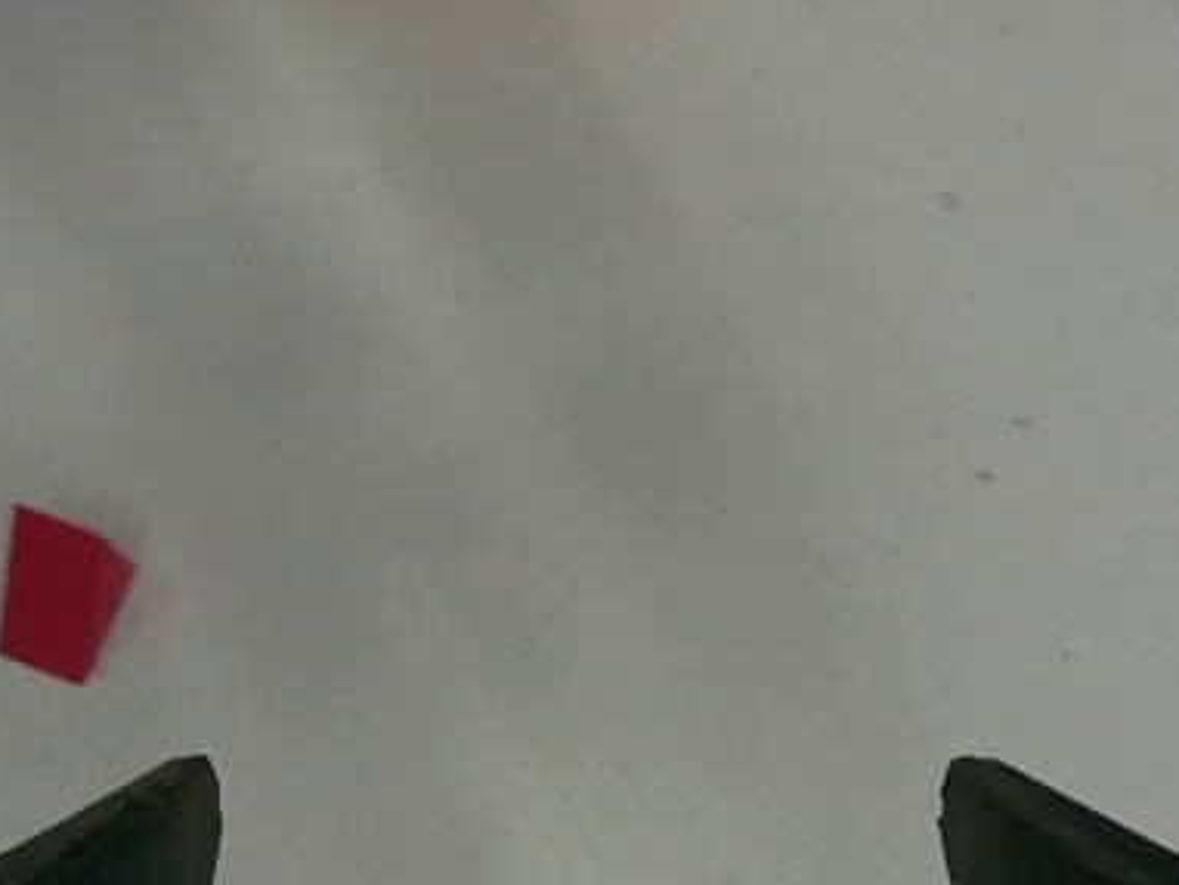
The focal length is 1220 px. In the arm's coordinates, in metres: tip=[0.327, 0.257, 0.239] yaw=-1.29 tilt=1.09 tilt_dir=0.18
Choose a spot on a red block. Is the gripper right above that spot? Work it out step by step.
Red block: pixel (66, 574)
Spot straight below the gripper: (450, 814)
Error right in the picture ≈ -0.119 m
Error up in the picture ≈ 0.071 m
Picture right, in the arm's axes = (cos(yaw), sin(yaw)) = (cos(-1.29), sin(-1.29)) = (0.277, -0.961)
Picture up, in the arm's axes = (-sin(yaw), cos(yaw)) = (0.961, 0.277)
Move = error right · picture right + error up · picture up = -0.119 · (0.277, -0.961) + 0.071 · (0.961, 0.277) = (0.035, 0.134) m
Target = tip + move = (0.327, 0.257) + (0.035, 0.134) = (0.362, 0.391) m
Distance to move = √(0.035² + 0.134²) = 0.138 m
Lined up (within 0.02 m)? 0.138 ≥ 0.02, so no
